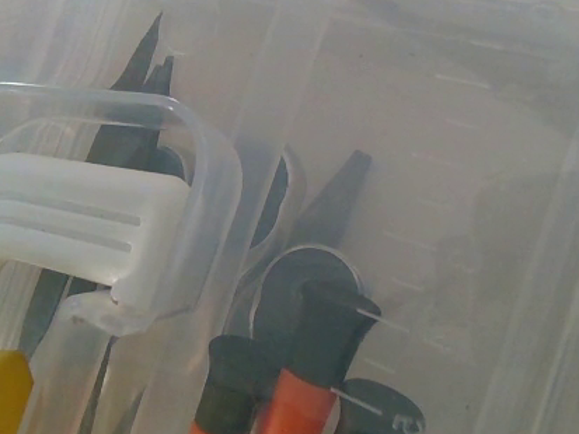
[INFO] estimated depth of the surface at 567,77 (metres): 0.174
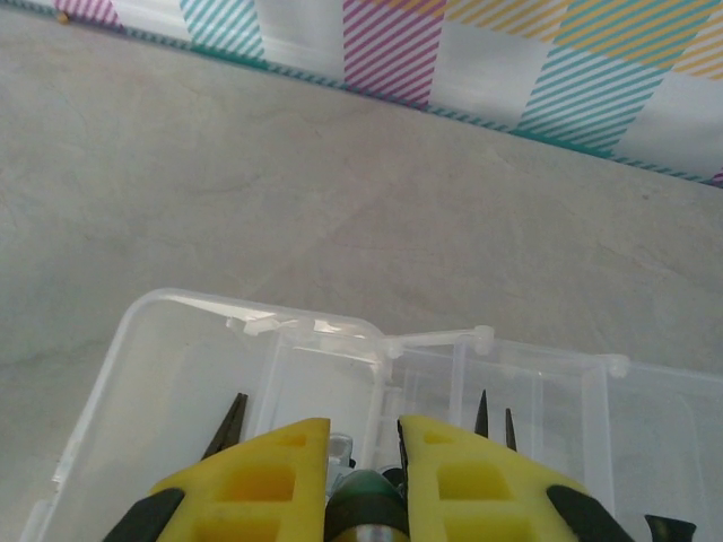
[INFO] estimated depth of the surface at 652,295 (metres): 0.335
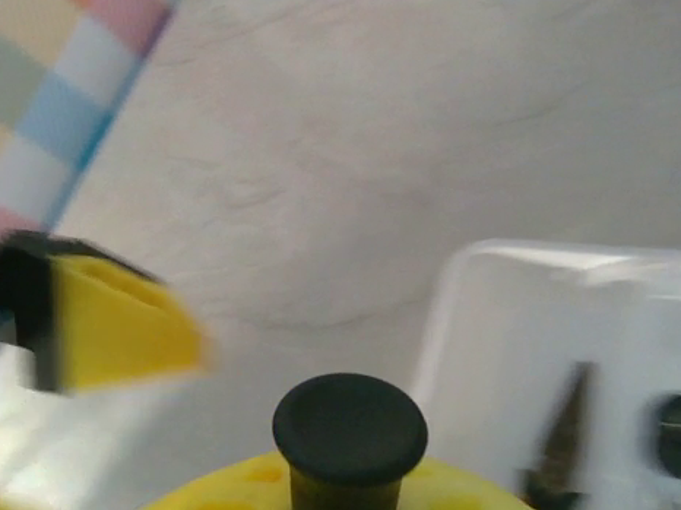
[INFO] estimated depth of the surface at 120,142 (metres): 0.672
